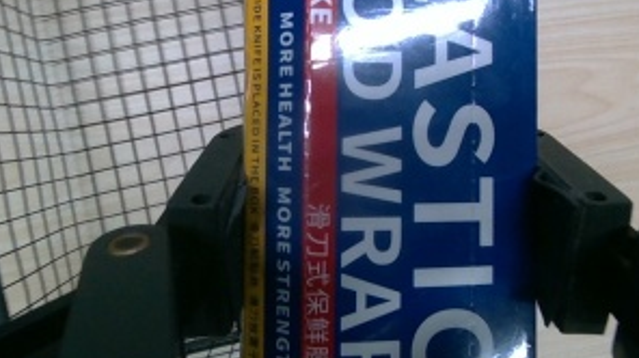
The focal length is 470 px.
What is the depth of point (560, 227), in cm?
7.7
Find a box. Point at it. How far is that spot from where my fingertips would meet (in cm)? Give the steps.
Where the fingertips would meet: pixel (372, 158), depth ≈ 11.4 cm
Box: pixel (391, 143), depth ≈ 8.2 cm
Ahead = object depth − fingertip depth = 8.2 − 11.4 = -3.2 cm
Right of the fingertips ≈ 0.1 cm
Down from the fingertips ≈ -0.5 cm
Straight-line distance = √(ahead² + right² + down²) = √((-3.2)² + 0.1² + (-0.5)²) = 3.2 cm
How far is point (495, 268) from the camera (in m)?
0.083
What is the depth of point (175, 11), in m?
0.263
